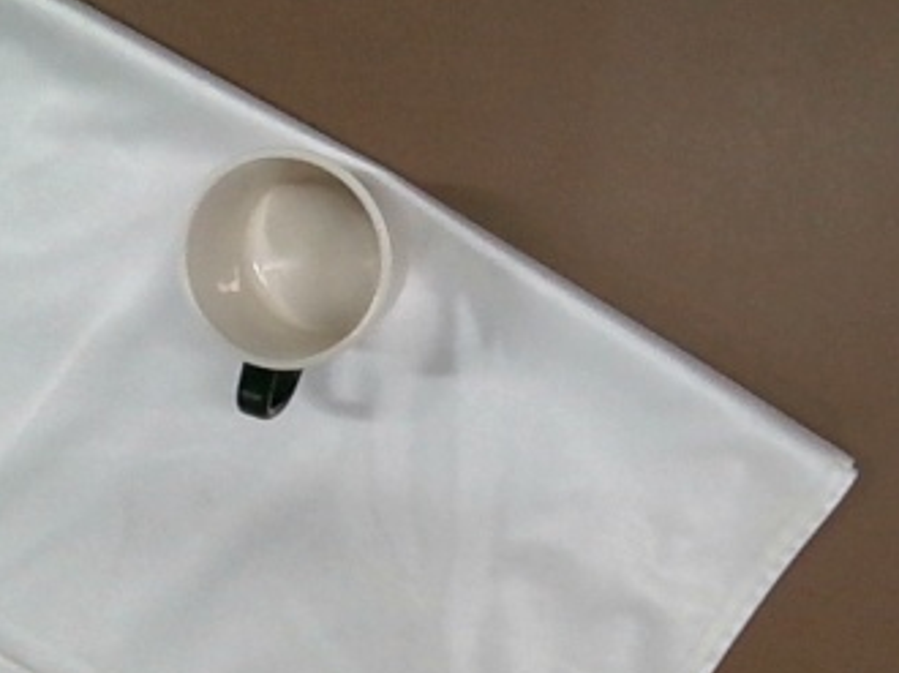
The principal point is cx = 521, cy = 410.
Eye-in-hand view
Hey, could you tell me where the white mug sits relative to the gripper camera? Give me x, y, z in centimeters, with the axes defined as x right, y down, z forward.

(-11.9, -7.9, 53.5)

